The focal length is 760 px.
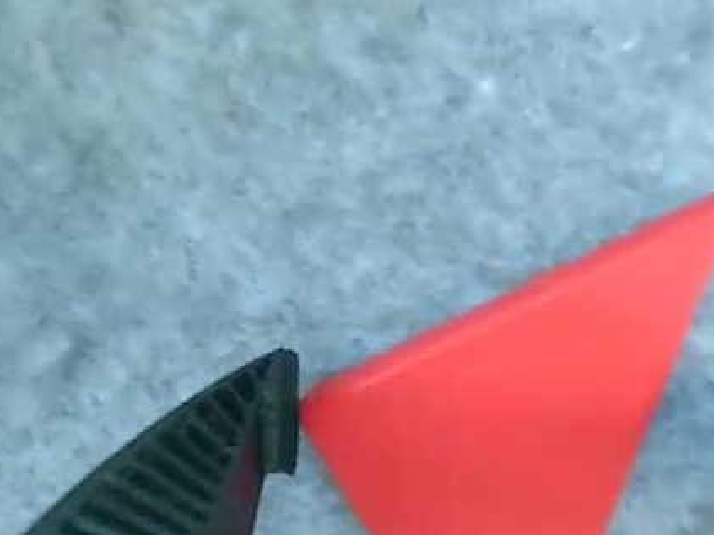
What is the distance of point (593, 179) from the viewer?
107mm

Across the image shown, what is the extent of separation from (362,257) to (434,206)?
0.045 ft

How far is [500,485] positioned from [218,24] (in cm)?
8.1

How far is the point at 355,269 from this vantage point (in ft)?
0.387

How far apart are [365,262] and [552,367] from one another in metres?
0.031

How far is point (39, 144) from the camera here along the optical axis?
123 millimetres

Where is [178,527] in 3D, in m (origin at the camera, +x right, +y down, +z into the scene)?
(-0.020, 0.030, 0.088)

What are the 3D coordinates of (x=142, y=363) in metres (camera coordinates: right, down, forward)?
(-0.037, 0.016, 0.131)

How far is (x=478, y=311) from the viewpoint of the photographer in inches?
4.50

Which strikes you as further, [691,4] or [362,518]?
[362,518]

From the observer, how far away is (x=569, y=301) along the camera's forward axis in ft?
0.352

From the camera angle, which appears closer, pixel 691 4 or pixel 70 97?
pixel 691 4

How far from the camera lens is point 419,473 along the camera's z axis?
120mm

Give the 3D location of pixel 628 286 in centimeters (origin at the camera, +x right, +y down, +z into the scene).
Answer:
(3.7, 0.2, 10.5)

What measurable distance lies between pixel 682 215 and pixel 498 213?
0.024 m

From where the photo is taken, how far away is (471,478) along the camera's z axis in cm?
11.9

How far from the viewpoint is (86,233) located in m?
0.126

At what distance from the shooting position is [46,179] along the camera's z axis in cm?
12.4

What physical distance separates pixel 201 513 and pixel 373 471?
0.037 meters

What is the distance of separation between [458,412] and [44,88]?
0.082 meters
